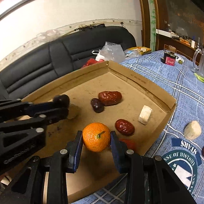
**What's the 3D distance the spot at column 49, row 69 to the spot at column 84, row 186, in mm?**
Roughly 967 mm in a straight line.

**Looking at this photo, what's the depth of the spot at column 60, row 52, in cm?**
78.7 cm or so.

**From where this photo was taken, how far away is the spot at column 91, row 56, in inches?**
36.0 in.

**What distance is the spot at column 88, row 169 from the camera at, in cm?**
The camera is 10.9 cm from the spot at column 88, row 169.

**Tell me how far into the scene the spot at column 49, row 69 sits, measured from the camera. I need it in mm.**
Estimated at 801 mm.

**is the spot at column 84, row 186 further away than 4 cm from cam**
Yes.

